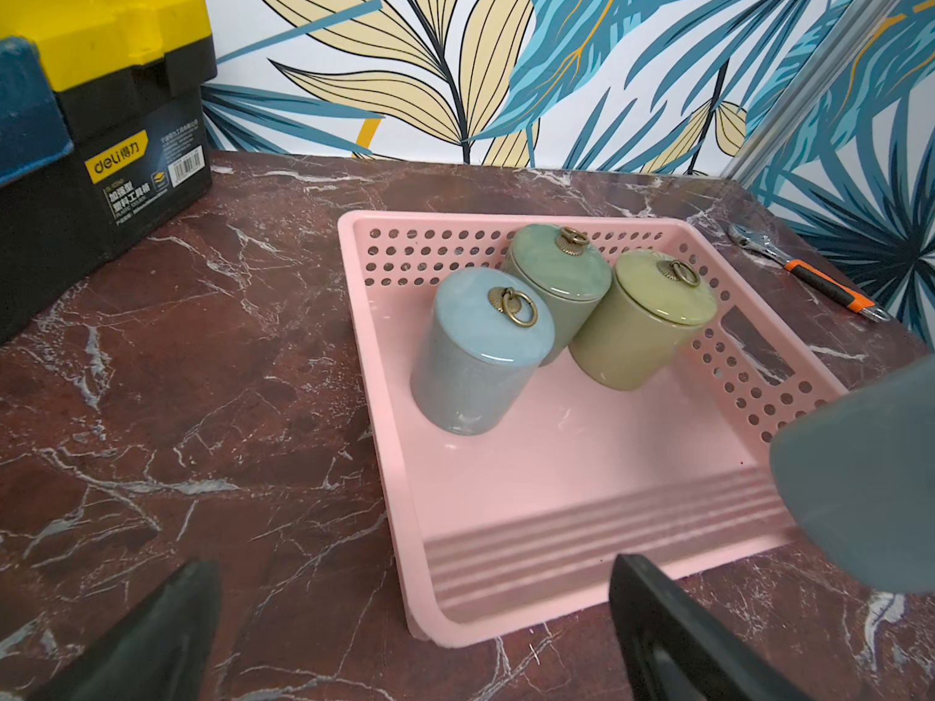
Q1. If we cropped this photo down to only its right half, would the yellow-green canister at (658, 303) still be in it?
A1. Yes

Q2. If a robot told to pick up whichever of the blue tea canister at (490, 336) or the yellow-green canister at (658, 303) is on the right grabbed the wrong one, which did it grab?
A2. The blue tea canister

